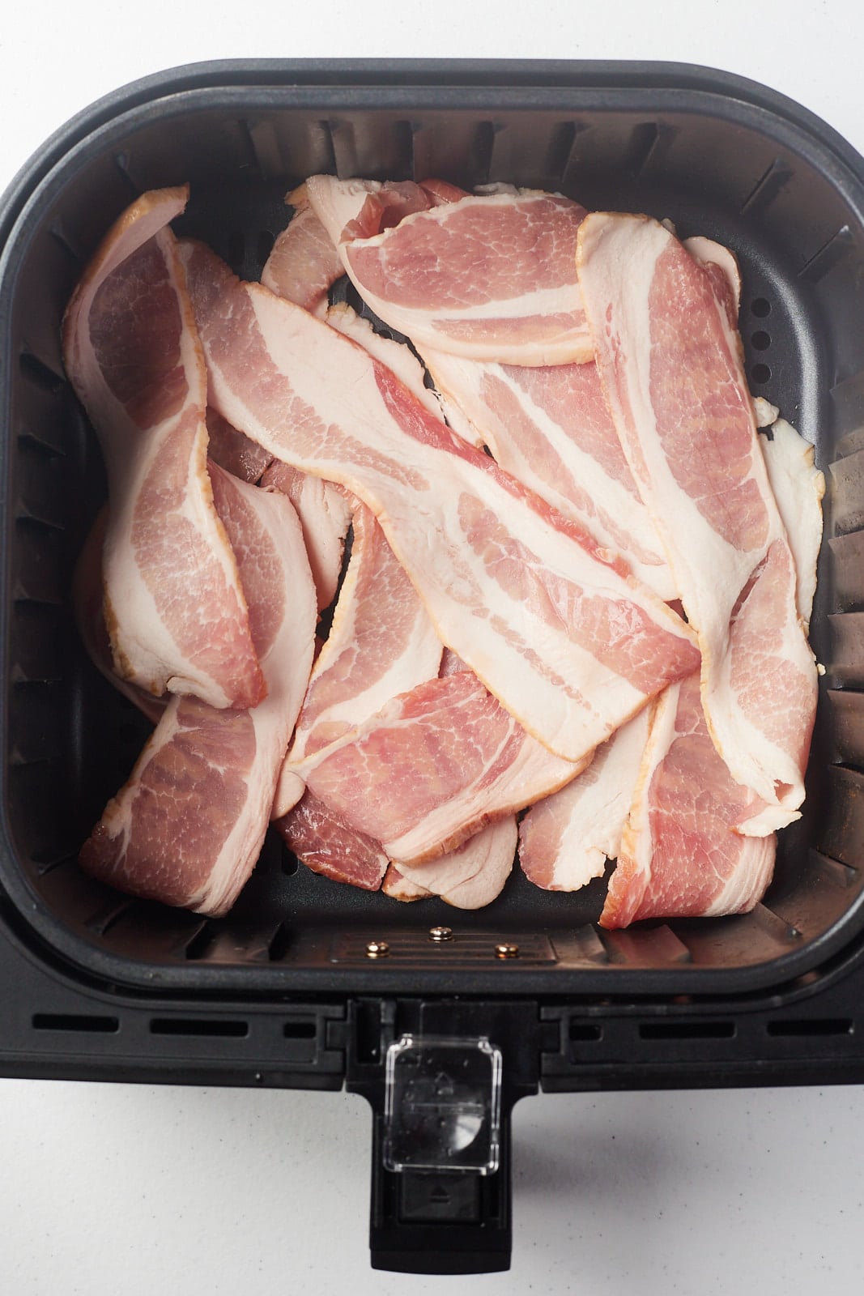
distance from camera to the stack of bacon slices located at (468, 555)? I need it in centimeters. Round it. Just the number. 38
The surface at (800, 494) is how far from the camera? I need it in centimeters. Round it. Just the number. 38
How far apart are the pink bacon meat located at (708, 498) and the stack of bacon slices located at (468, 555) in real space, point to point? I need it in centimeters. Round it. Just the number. 8
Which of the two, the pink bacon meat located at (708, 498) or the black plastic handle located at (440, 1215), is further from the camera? pink bacon meat
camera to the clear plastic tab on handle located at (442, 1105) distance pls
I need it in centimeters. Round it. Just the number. 30
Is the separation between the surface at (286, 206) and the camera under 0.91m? yes
